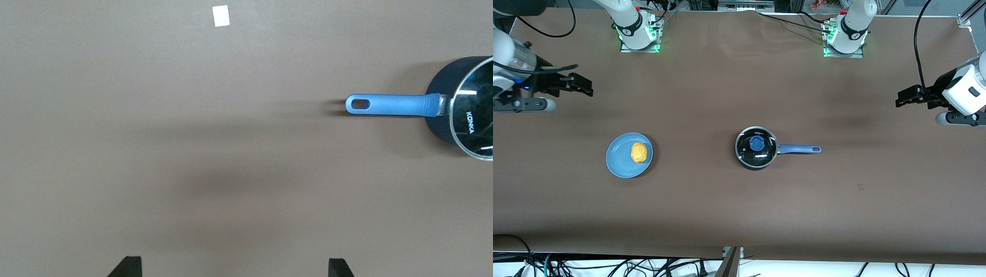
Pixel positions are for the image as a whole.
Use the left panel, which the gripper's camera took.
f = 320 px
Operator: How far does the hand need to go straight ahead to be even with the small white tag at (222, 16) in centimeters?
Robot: Around 37.4 centimeters to go.
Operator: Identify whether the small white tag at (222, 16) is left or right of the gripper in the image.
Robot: left
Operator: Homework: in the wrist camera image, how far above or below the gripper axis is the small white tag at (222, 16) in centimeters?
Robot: Target offset 24.0 centimeters up.
